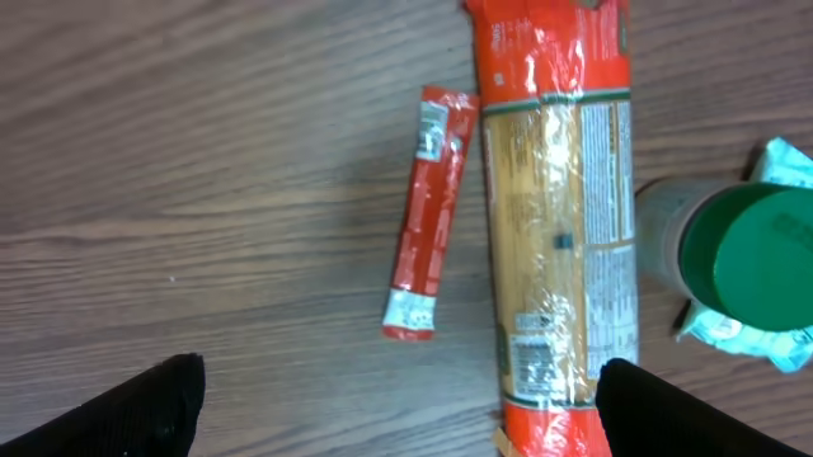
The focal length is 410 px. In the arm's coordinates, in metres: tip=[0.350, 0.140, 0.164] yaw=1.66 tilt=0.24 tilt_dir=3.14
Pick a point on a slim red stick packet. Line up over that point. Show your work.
Slim red stick packet: pixel (426, 229)
Going straight down, the gripper lands at: (398, 233)
Error right in the picture: about 0.016 m
Error up in the picture: about 0.005 m
Picture right, in the arm's axes = (cos(yaw), sin(yaw)) = (cos(1.66), sin(1.66)) = (-0.089, 0.996)
Picture up, in the arm's axes = (-sin(yaw), cos(yaw)) = (-0.996, -0.089)
Move = error right * picture right + error up * picture up = 0.016 * (-0.089, 0.996) + 0.005 * (-0.996, -0.089) = (-0.006, 0.015) m
Goal = tip + move = (0.350, 0.140) + (-0.006, 0.015) = (0.344, 0.155) m
Distance to move = sqrt((-0.006)^2 + 0.015^2) = 0.016 m
Lined up already (within 0.02 m)? 0.016 < 0.02, so yes
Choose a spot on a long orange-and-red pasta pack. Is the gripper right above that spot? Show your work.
Long orange-and-red pasta pack: pixel (558, 217)
Going straight down, the gripper lands at: (398, 233)
Error right in the picture: about 0.087 m
Error up in the picture: about 0.016 m
Picture right, in the arm's axes = (cos(yaw), sin(yaw)) = (cos(1.66), sin(1.66)) = (-0.089, 0.996)
Picture up, in the arm's axes = (-sin(yaw), cos(yaw)) = (-0.996, -0.089)
Move = error right * picture right + error up * picture up = 0.087 * (-0.089, 0.996) + 0.016 * (-0.996, -0.089) = (-0.024, 0.085) m
Goal = tip + move = (0.350, 0.140) + (-0.024, 0.085) = (0.326, 0.225) m
Distance to move = sqrt((-0.024)^2 + 0.085^2) = 0.088 m
Lined up (within 0.02 m)? 0.088 >= 0.02, so no
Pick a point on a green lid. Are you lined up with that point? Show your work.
Green lid: pixel (750, 265)
Going straight down, the gripper lands at: (398, 233)
Error right in the picture: about 0.154 m
Error up in the picture: about 0.003 m
Picture right, in the arm's axes = (cos(yaw), sin(yaw)) = (cos(1.66), sin(1.66)) = (-0.089, 0.996)
Picture up, in the arm's axes = (-sin(yaw), cos(yaw)) = (-0.996, -0.089)
Move = error right * picture right + error up * picture up = 0.154 * (-0.089, 0.996) + 0.003 * (-0.996, -0.089) = (-0.017, 0.153) m
Goal = tip + move = (0.350, 0.140) + (-0.017, 0.153) = (0.333, 0.293) m
Distance to move = sqrt((-0.017)^2 + 0.153^2) = 0.154 m
Lined up (within 0.02 m)? 0.154 >= 0.02, so no
